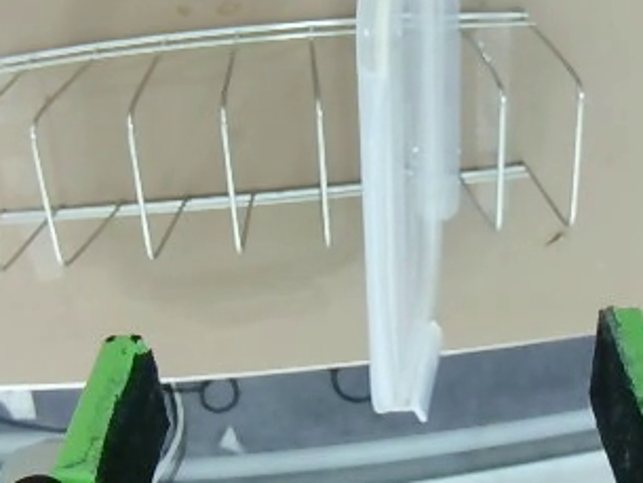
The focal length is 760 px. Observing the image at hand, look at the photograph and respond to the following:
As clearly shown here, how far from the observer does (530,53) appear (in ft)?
1.256

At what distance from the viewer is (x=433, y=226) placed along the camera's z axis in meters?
0.400

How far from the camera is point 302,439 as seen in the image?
170.2cm

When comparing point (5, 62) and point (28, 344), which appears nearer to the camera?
point (5, 62)

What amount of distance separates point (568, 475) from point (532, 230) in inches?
54.06

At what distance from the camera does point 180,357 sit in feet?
1.531

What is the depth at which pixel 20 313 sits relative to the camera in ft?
1.486

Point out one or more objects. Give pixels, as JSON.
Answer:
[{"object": "wire rack", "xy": [144, 159]}]

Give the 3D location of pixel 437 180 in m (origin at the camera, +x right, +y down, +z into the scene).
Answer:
(0.060, -0.032, 0.398)

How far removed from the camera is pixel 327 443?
5.602 ft

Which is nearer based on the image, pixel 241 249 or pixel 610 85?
pixel 610 85

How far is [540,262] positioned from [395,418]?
129.4 cm

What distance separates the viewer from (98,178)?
41.2cm

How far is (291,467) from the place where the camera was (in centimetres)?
171.4

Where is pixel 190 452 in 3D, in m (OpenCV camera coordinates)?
(-0.304, 0.486, 1.715)

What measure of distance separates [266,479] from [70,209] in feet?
4.622

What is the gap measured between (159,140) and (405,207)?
0.611 ft

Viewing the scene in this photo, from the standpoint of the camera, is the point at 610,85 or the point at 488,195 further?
the point at 488,195
